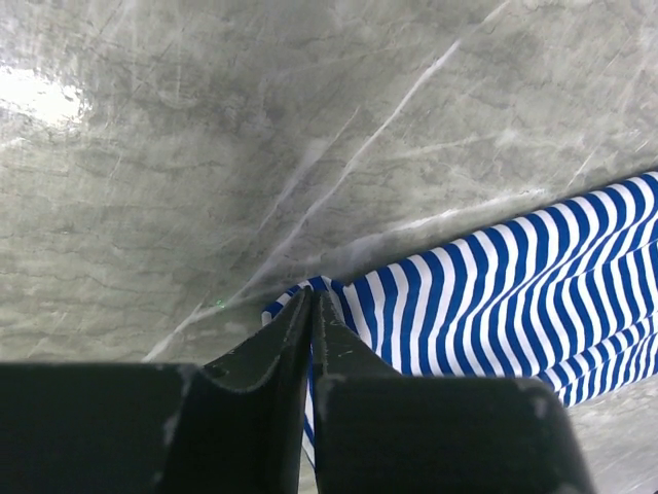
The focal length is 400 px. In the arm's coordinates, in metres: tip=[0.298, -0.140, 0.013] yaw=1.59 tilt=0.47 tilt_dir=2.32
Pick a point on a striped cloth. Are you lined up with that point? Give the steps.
Striped cloth: pixel (545, 295)
Where the gripper would land: (307, 288)
Error right in the picture ~ 0.116 m
Error up in the picture ~ -0.026 m
Picture right, in the arm's axes = (cos(yaw), sin(yaw)) = (cos(1.59), sin(1.59)) = (-0.019, 1.000)
Picture up, in the arm's axes = (-sin(yaw), cos(yaw)) = (-1.000, -0.019)
Move = error right * picture right + error up * picture up = 0.116 * (-0.019, 1.000) + (-0.026) * (-1.000, -0.019) = (0.024, 0.116) m
Goal = tip + move = (0.298, -0.140) + (0.024, 0.116) = (0.322, -0.024) m
Distance to move = sqrt(0.024**2 + 0.116**2) = 0.118 m
Lined up (within 0.02 m)? 0.118 >= 0.02, so no
